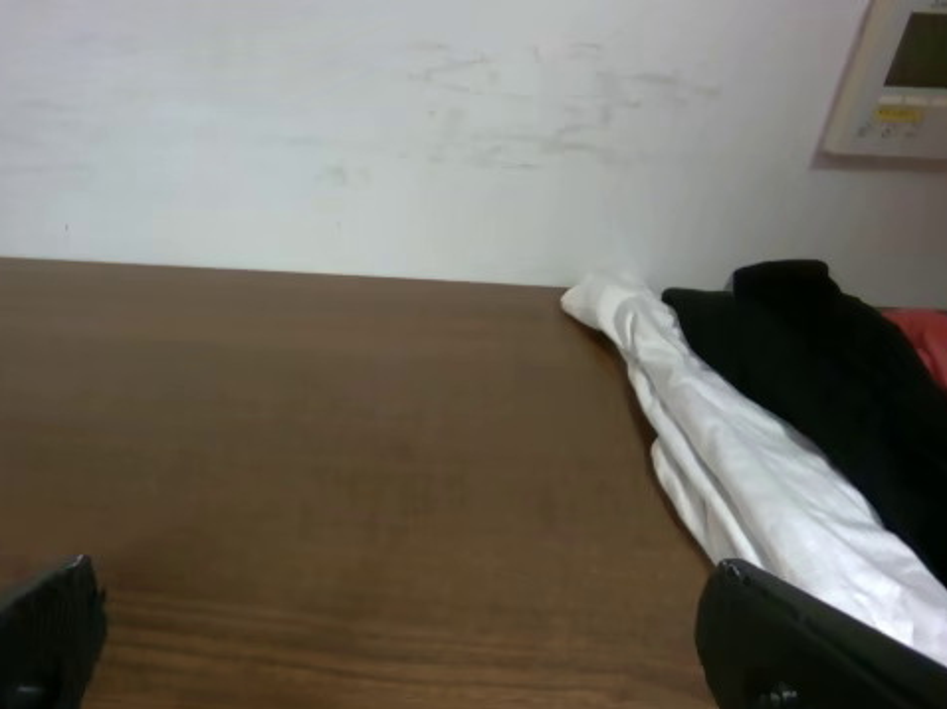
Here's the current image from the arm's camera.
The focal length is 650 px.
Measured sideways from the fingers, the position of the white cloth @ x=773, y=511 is 7.1 in to the right.
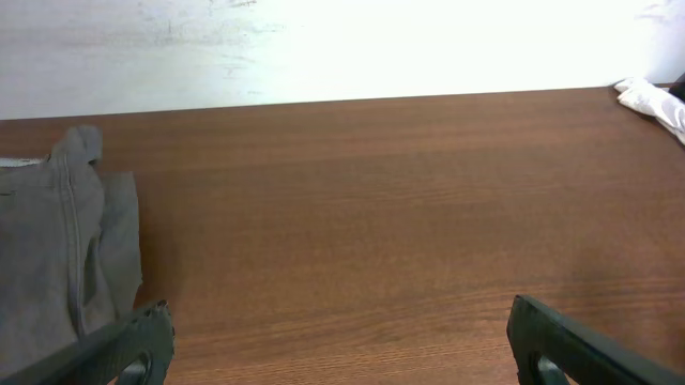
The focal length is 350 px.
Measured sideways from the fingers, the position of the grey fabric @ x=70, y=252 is 10.1 in to the left.
